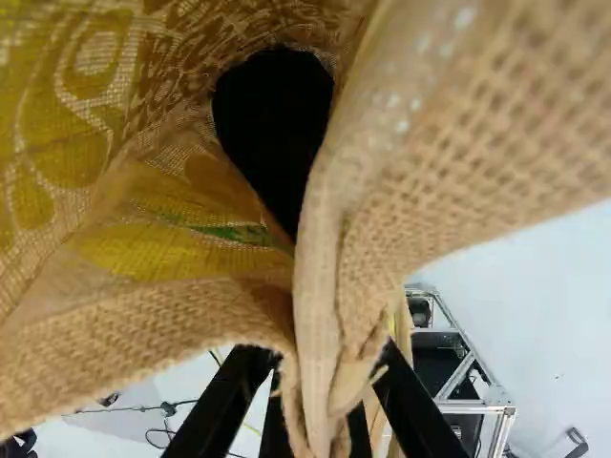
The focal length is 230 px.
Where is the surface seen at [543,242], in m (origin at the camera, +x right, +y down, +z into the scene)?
(0.905, 0.011, 0.895)

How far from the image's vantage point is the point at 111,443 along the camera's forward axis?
171.3 cm

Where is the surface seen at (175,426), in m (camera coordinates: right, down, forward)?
(-0.955, 1.270, 1.531)

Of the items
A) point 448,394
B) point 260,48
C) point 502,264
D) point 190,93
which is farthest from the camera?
point 502,264

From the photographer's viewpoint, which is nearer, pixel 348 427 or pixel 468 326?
pixel 348 427

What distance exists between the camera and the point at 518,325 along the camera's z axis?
3.377ft

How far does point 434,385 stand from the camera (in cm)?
58.3

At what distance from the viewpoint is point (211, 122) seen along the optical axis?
0.173 meters

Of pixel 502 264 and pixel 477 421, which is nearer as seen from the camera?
pixel 477 421

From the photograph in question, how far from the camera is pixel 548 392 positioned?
113.2 centimetres

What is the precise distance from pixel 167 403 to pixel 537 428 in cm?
221.7

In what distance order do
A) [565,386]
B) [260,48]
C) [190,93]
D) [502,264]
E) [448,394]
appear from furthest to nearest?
[565,386] > [502,264] > [448,394] > [260,48] > [190,93]

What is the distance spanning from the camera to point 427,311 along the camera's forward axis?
92.3 cm

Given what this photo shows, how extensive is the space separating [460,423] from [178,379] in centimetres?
155.5

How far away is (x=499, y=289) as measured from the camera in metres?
0.982

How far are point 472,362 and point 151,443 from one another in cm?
224.8

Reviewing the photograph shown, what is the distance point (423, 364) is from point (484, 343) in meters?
0.645

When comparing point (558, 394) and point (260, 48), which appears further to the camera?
point (558, 394)

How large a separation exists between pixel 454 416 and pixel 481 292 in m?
0.627

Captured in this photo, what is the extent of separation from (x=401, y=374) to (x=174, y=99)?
186 mm

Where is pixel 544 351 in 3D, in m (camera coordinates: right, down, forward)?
(1.083, 0.528, 1.058)

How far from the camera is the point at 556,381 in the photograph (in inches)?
43.52

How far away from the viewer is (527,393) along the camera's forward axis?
1142mm
